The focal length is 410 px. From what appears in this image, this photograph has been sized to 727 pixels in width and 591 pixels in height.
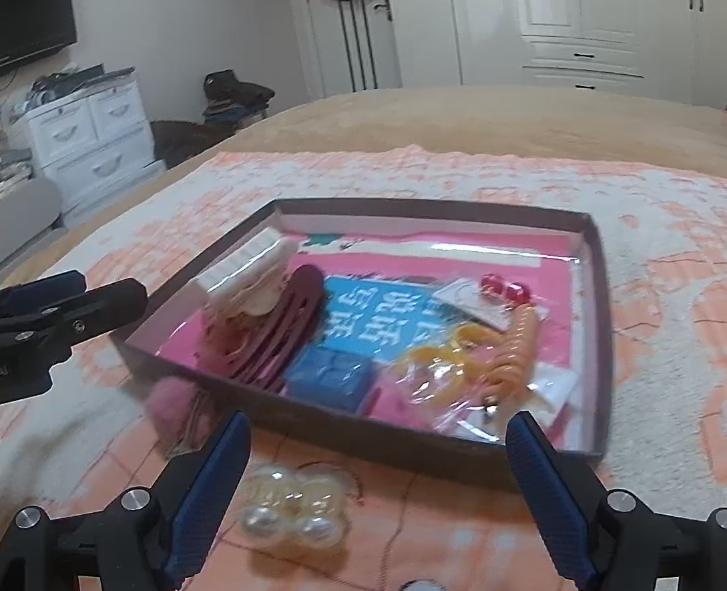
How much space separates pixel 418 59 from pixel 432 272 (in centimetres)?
253.6

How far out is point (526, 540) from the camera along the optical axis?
0.451 feet

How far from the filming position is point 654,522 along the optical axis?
5.7cm

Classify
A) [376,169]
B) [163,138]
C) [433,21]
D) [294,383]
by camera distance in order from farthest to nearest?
[433,21] > [163,138] > [376,169] > [294,383]

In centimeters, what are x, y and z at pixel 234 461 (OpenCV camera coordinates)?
(-3.5, 4.4, 9.9)

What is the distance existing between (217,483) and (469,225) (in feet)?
0.981

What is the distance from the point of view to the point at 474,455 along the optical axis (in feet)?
0.492

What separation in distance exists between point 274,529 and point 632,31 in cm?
282.0

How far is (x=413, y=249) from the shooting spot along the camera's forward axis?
1.145ft

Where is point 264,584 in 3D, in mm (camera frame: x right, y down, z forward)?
(-42, 119, 136)

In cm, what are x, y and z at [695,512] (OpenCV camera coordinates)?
(14.6, 9.4, 11.6)

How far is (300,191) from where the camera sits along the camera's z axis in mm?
523

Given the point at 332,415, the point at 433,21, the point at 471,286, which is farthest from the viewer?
the point at 433,21

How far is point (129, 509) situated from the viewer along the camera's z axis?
6.5cm

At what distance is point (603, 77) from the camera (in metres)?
1.935

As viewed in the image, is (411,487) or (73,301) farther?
(411,487)

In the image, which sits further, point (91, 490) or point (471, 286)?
point (471, 286)

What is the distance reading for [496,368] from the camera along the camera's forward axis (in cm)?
18.1

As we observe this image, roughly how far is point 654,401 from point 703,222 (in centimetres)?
28.9

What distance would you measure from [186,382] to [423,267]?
198mm

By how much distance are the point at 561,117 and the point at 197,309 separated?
0.880m

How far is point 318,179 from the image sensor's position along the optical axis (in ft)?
1.791
